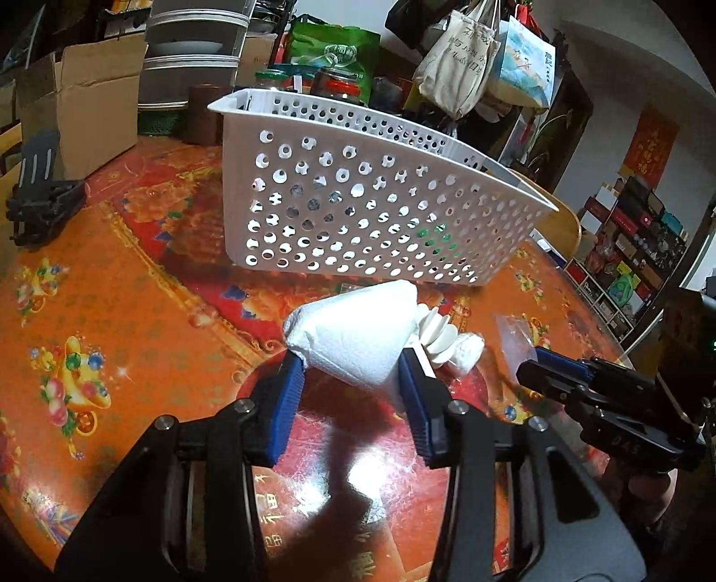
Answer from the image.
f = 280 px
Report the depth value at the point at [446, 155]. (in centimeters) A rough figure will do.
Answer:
35 cm or so.
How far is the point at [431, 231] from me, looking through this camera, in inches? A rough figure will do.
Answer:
Looks like 8 in.
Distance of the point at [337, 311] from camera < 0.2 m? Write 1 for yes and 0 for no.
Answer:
1
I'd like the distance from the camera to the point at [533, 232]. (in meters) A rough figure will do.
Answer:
0.72 m.
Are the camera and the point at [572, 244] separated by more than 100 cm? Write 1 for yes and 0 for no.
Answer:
0
